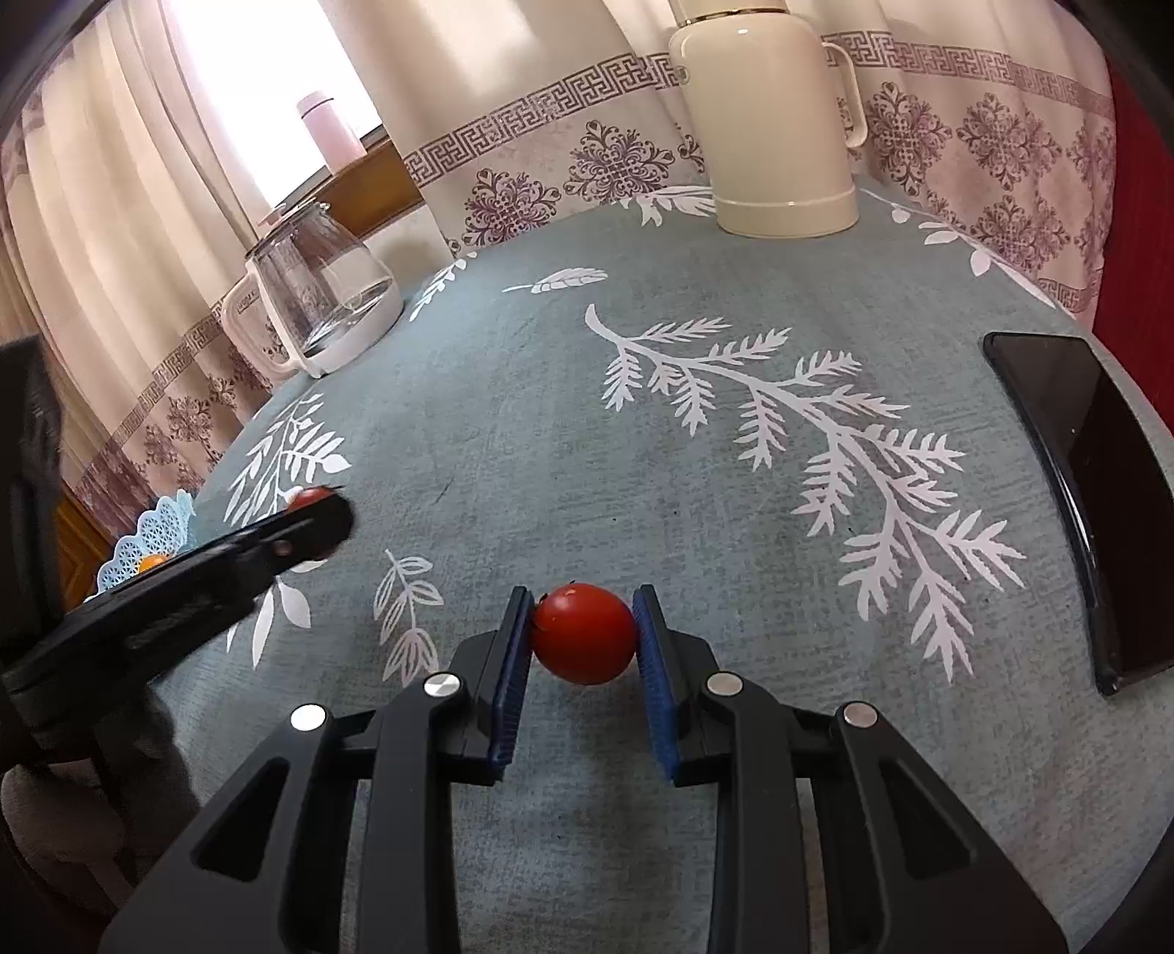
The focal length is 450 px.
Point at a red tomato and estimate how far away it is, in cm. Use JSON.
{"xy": [585, 630], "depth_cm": 10.7}
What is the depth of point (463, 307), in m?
0.38
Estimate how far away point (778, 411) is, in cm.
16.8
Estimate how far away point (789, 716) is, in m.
0.07
